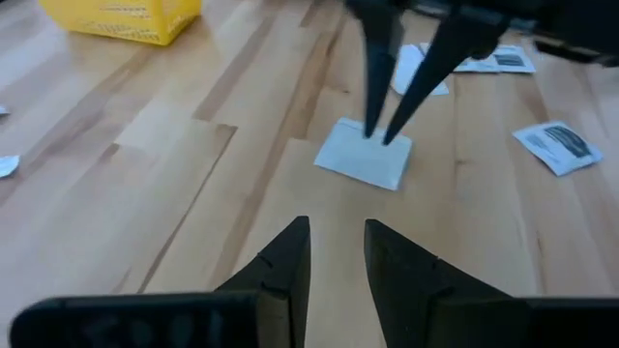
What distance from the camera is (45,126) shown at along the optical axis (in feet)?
0.822

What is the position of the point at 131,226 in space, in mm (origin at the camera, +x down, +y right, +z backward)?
(32, -115, -198)

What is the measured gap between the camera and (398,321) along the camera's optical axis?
0.248ft

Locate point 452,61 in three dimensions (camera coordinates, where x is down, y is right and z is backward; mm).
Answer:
(-59, 72, -159)

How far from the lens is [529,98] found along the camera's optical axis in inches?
11.83

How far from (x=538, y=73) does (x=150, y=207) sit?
15.33 inches

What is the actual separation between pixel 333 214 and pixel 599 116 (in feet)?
0.903

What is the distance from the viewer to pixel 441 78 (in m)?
0.168

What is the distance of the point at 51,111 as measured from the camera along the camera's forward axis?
0.262 m

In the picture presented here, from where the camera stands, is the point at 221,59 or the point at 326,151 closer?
the point at 326,151

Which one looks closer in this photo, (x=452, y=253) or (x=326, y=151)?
(x=452, y=253)

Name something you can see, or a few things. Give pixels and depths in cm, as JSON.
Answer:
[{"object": "white packet", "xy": [363, 158], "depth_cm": 24.3}]

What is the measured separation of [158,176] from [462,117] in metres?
0.257

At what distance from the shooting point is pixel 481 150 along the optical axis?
0.253 m

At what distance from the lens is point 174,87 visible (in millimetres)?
289

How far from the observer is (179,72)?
0.998 feet

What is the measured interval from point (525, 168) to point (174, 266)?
26.2 centimetres

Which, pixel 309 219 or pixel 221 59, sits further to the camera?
pixel 221 59
